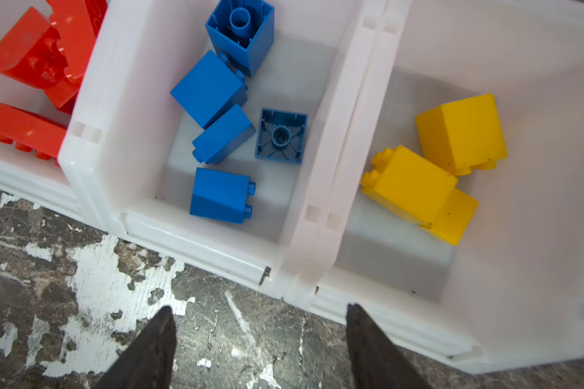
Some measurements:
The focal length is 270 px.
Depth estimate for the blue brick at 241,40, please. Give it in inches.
approx. 7.0 inches

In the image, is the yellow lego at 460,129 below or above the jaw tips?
above

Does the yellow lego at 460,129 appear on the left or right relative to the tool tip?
right

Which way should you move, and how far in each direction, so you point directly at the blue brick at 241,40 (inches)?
left: 0.4 inches, up: 3.1 inches

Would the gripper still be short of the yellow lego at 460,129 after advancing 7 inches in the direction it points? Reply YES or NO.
NO

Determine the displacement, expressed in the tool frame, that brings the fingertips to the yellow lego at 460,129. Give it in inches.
right: 4.9 inches, up: 1.3 inches, forward: 3.7 inches

